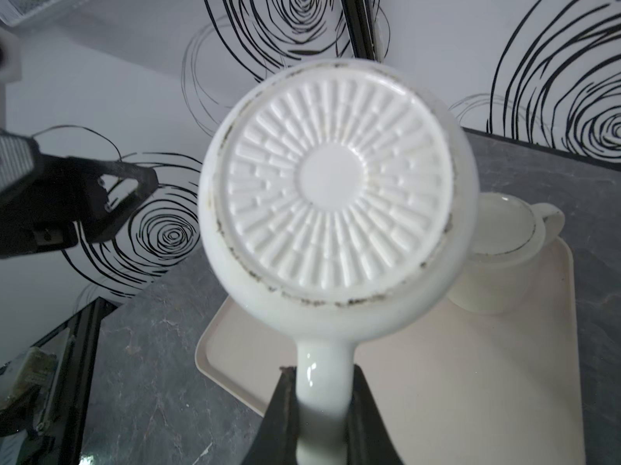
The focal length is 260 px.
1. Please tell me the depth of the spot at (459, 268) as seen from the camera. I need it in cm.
Roughly 6.7 cm from the viewpoint.
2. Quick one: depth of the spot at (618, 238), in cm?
24.5 cm or so.
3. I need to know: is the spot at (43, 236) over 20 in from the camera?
Nope.
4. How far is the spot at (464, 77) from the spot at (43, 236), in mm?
That's roughly 573 mm.
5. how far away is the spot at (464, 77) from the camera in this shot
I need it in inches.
Roughly 17.0 in from the viewpoint.
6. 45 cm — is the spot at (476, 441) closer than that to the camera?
Yep.
